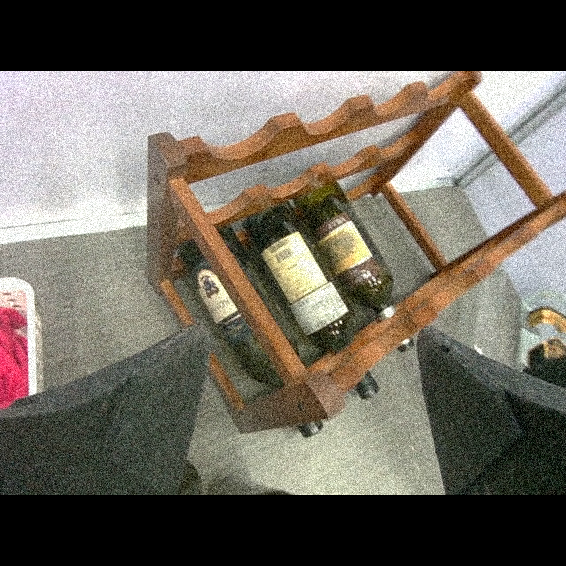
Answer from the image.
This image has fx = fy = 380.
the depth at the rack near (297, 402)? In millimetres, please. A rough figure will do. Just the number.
273
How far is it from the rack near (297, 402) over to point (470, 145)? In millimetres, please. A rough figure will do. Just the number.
654
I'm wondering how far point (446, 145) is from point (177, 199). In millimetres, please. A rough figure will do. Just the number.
566
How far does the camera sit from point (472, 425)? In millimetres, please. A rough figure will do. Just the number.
90
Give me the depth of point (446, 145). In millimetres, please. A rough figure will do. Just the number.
672
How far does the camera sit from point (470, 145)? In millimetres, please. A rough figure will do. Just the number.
702
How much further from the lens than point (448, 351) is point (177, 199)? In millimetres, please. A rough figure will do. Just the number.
187
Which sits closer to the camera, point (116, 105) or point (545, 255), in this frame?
point (116, 105)
